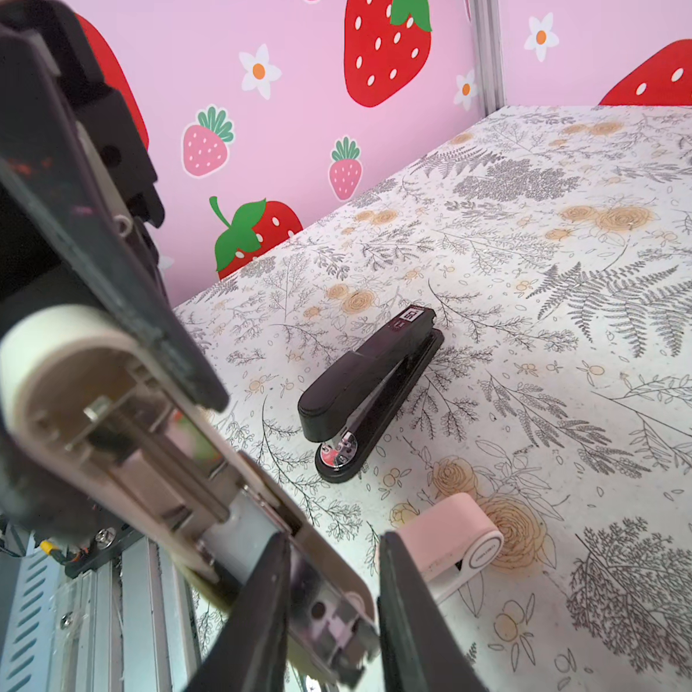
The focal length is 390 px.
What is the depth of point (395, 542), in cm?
8.7
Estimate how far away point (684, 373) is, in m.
0.247
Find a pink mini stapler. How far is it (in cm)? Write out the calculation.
Position in the image: (447, 544)
Endpoints: (429, 508), (474, 575)
Span in the image = √((474 − 429)² + (575 − 508)²) = 81 px
Real span ≈ 4.0 cm
Depth = focal length × real span ÷ span in the image = 390 × 4.0 ÷ 81 = 19.3 cm
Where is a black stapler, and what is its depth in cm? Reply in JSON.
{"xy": [371, 387], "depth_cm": 28.2}
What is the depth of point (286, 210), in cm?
67.5
